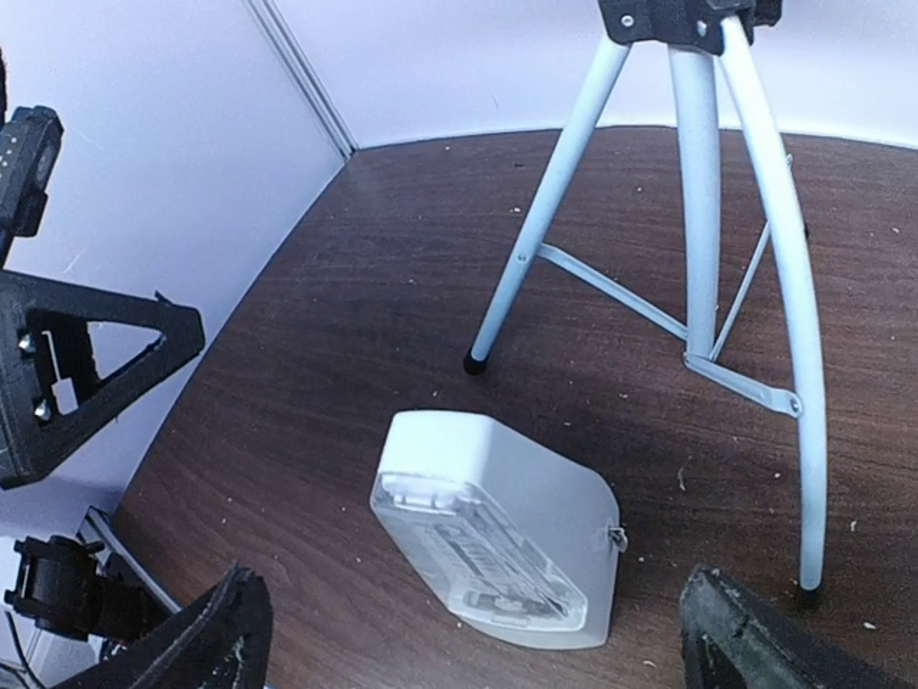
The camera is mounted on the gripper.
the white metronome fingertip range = 74 mm
